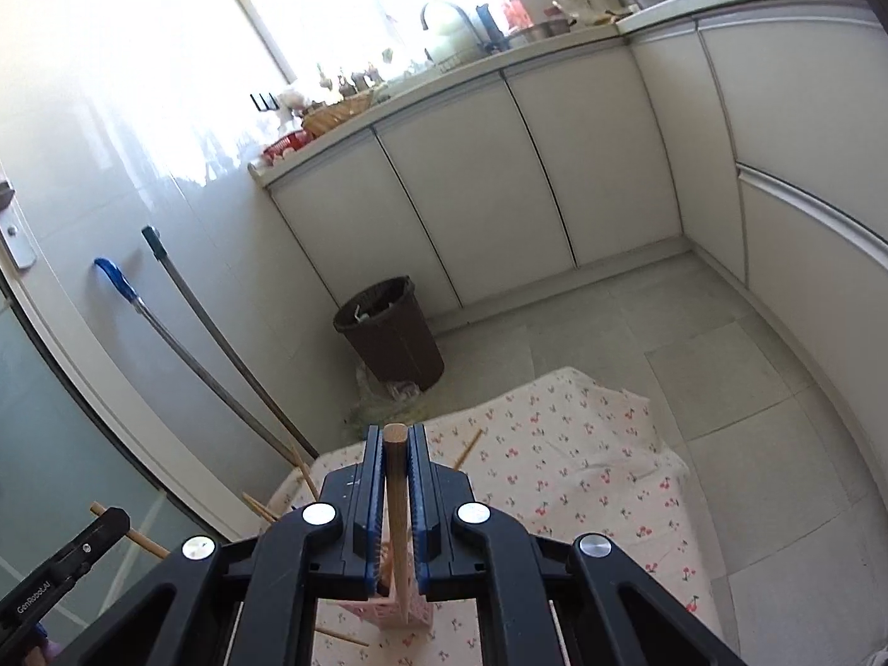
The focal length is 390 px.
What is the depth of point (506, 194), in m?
1.038
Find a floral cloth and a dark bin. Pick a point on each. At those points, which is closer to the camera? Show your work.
Floral cloth: pixel (569, 454), depth ≈ 44.4 cm
Dark bin: pixel (380, 321), depth ≈ 101.7 cm
Compare the depths: 44.4 < 101.7
Closer: floral cloth
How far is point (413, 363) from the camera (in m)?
1.106
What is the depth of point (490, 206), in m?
1.068
